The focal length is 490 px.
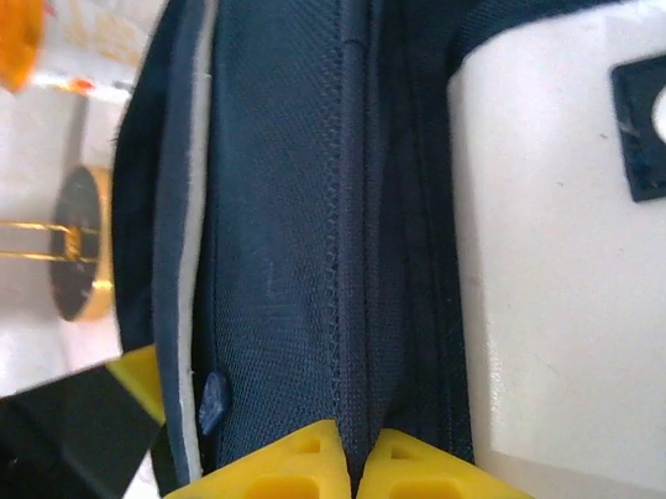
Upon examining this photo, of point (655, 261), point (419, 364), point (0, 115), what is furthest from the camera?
point (0, 115)

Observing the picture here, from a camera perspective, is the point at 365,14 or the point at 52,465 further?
the point at 52,465

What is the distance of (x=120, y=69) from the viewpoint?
15.45 inches

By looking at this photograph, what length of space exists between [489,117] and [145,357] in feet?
0.560

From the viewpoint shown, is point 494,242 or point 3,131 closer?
point 494,242

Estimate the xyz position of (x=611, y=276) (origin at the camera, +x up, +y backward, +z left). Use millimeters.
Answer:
(-5, -87, -51)

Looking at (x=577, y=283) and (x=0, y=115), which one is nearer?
(x=577, y=283)

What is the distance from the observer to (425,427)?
0.102 m

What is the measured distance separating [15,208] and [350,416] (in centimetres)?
62.7

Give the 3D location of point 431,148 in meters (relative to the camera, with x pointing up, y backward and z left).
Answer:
(0.023, -0.111, -0.023)

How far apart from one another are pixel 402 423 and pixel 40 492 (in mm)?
163

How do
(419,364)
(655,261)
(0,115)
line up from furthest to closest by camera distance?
(0,115)
(419,364)
(655,261)

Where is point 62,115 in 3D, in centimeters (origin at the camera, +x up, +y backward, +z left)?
(16.0, -59.7, 32.4)

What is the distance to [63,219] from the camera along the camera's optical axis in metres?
0.503

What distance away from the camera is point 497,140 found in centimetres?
10.2

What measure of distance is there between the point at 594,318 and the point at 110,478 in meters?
0.190

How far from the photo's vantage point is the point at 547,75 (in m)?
0.096

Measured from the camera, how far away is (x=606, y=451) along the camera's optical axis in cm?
8.6

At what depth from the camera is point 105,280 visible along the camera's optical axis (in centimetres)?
43.3

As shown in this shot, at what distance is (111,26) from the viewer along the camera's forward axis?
38.7 centimetres

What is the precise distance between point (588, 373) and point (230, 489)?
0.067m

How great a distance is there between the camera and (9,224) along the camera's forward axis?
1.487 ft
